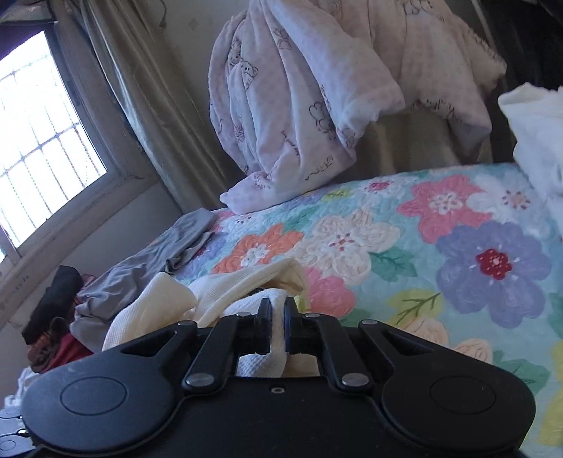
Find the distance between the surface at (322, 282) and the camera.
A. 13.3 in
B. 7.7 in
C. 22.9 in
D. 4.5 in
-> A
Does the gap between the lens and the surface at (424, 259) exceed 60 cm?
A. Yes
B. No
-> B
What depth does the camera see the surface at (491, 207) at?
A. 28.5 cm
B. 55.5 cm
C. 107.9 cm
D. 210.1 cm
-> A
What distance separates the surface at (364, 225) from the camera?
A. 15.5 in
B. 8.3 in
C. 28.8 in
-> A
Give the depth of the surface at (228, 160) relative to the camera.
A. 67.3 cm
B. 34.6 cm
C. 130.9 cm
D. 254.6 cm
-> C
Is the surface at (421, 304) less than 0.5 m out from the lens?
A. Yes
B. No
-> A
